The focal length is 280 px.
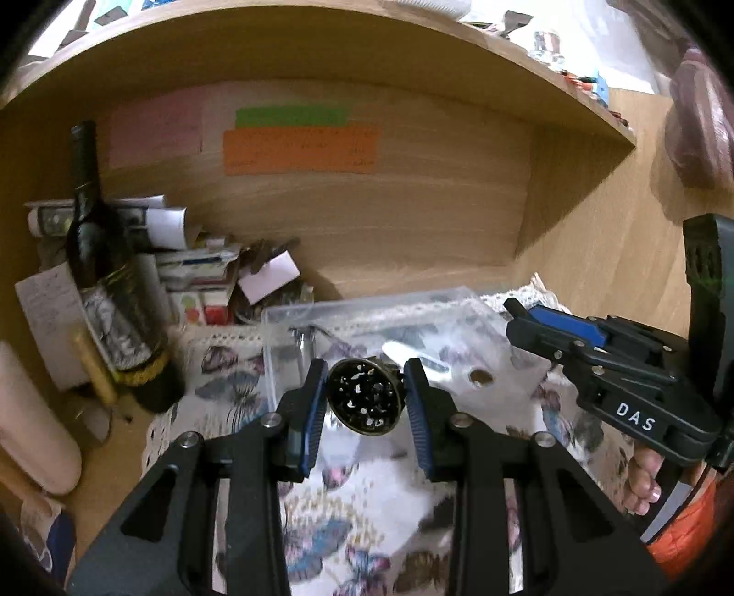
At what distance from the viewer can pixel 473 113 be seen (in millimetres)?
356

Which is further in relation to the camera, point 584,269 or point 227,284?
point 584,269

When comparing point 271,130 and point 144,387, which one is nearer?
point 144,387

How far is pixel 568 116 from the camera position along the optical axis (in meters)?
0.236

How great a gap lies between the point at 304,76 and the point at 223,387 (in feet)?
1.234

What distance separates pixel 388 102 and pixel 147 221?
0.329m

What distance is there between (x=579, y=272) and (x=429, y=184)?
29.4cm

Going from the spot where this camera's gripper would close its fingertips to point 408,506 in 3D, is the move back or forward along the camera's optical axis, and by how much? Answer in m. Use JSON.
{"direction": "forward", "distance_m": 0.051}

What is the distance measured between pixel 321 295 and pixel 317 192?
0.162m

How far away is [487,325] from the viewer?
0.415 m

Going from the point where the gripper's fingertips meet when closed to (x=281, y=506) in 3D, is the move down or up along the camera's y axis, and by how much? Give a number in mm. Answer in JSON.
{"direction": "down", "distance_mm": 132}

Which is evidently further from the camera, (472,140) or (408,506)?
(472,140)

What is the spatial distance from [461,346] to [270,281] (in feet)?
0.871

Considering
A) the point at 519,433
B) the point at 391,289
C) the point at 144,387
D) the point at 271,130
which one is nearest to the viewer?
the point at 144,387

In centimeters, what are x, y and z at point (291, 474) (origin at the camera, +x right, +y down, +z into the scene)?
(-2.1, 4.9, 6.5)

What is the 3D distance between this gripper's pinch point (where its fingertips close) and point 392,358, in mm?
200

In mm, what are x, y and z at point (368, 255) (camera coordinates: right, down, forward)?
(2, -65, 436)

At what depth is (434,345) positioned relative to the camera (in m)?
0.371

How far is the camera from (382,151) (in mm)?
358

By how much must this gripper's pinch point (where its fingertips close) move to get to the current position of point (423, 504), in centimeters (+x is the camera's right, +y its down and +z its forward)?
(4.7, 13.6, 5.2)

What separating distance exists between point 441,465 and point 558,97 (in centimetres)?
32.4

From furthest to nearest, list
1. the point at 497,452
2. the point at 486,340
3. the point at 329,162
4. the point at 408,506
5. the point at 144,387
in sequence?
the point at 486,340, the point at 329,162, the point at 144,387, the point at 408,506, the point at 497,452

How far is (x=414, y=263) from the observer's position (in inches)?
18.50

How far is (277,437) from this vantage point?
0.235 ft

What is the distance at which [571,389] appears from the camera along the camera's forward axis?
292mm

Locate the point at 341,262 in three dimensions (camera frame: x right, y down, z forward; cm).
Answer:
(-3.8, -5.1, 42.7)

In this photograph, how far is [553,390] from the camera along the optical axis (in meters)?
0.295
